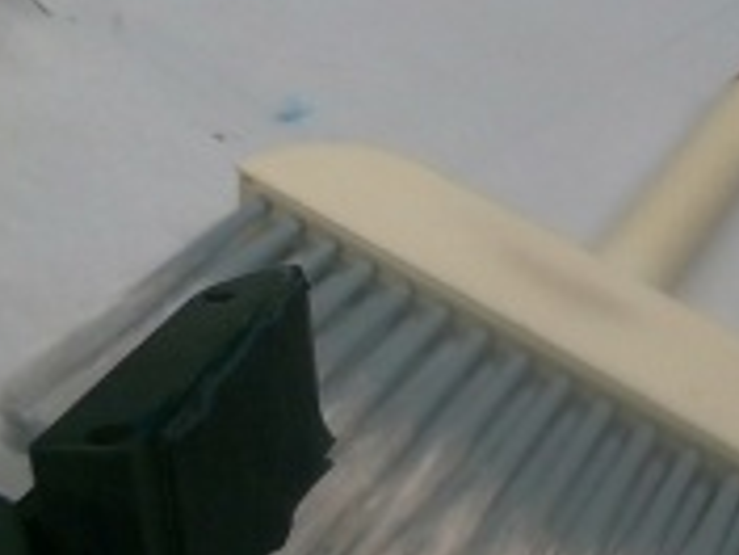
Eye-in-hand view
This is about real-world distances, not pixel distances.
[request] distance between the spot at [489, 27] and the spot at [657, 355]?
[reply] 17.0 centimetres
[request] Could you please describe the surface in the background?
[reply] A pale, whitish surface with a few marks.
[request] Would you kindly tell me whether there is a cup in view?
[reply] No, there isn't.
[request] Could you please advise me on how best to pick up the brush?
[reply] Please grasp it by its handle rather than by the soft bristles.
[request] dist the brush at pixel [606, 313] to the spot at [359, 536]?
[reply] 6.7 centimetres
